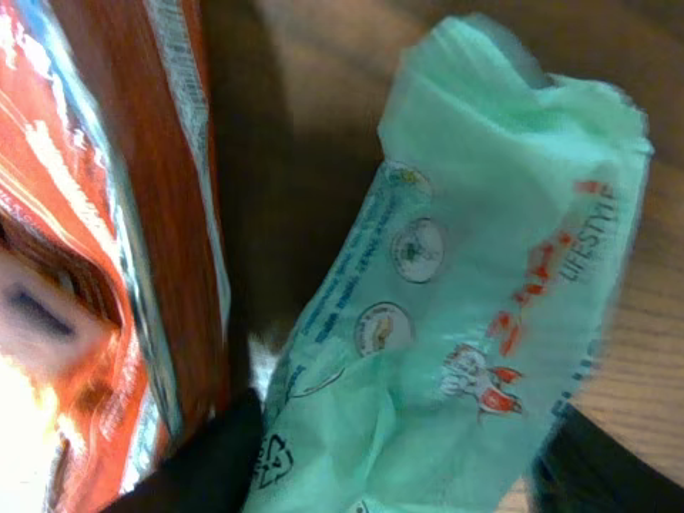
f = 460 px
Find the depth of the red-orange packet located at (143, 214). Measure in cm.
6.2 cm
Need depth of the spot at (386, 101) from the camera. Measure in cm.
9.8 cm
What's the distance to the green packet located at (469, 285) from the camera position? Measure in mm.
76 mm
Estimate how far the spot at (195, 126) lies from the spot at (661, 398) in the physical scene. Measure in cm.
14.3 cm
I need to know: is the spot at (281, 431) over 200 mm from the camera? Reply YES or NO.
NO
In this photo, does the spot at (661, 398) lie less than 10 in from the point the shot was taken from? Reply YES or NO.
YES
